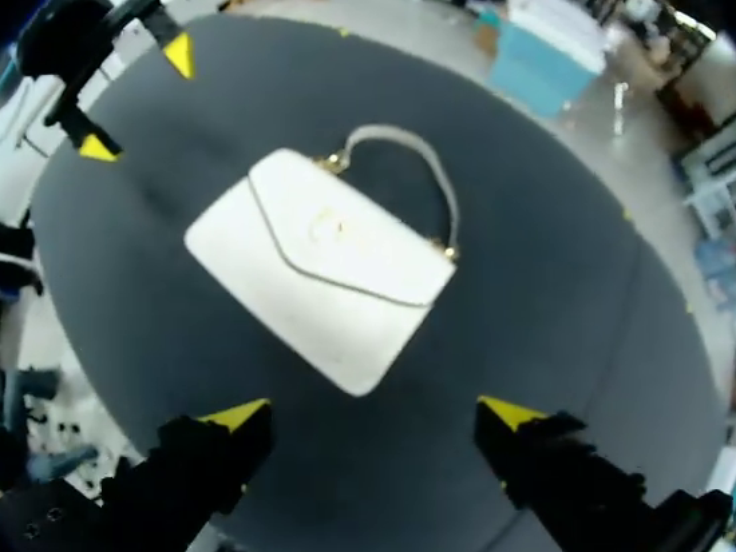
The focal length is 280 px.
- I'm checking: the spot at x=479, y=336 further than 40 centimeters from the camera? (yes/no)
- No.
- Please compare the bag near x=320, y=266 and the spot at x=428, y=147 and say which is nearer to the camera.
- The bag near x=320, y=266.
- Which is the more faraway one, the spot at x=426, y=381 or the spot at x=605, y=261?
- The spot at x=605, y=261.
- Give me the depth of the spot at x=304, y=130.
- About 31 centimeters.
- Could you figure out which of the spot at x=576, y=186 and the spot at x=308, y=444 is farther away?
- The spot at x=576, y=186.
